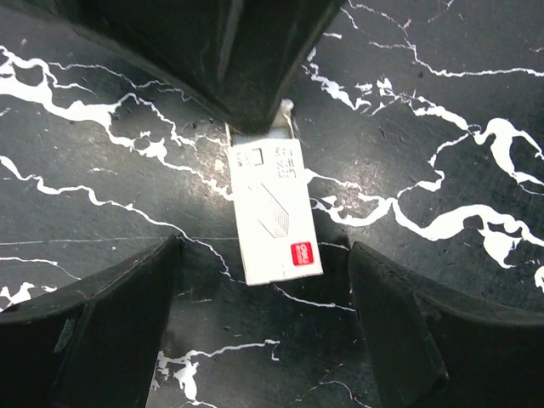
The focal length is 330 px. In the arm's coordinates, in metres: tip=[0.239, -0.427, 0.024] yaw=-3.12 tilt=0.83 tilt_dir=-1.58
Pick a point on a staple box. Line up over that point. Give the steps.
Staple box: at (274, 212)
Where the gripper would land: (261, 248)
Offset right in the picture ~ 0.004 m
Offset up in the picture ~ 0.017 m
Picture right, in the arm's axes = (cos(yaw), sin(yaw)) = (cos(-3.12), sin(-3.12)) = (-1.000, -0.022)
Picture up, in the arm's axes = (-sin(yaw), cos(yaw)) = (0.022, -1.000)
Move = offset right * picture right + offset up * picture up = 0.004 * (-1.000, -0.022) + 0.017 * (0.022, -1.000) = (-0.004, -0.017) m
Goal = tip + move = (0.239, -0.427) + (-0.004, -0.017) = (0.235, -0.444) m
Distance to move = sqrt((-0.004)**2 + (-0.017)**2) = 0.017 m
Lined up before moving (within 0.02 m)? 0.017 < 0.02, so yes
